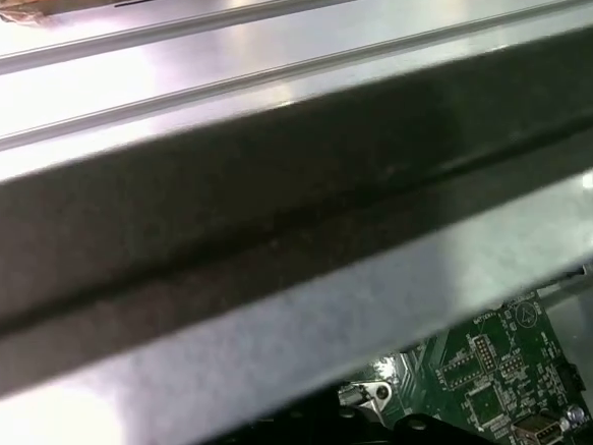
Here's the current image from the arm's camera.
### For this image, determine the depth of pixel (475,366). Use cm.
Pixel (475,366) sits about 18.9 cm away.

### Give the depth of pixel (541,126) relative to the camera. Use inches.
About 1.3 in.

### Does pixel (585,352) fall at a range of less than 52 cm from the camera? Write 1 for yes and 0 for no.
1

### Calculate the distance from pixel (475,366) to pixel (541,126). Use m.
The distance is about 0.186 m.

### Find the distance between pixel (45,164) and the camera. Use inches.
Roughly 7.2 in.

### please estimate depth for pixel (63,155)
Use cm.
18.6 cm, roughly.

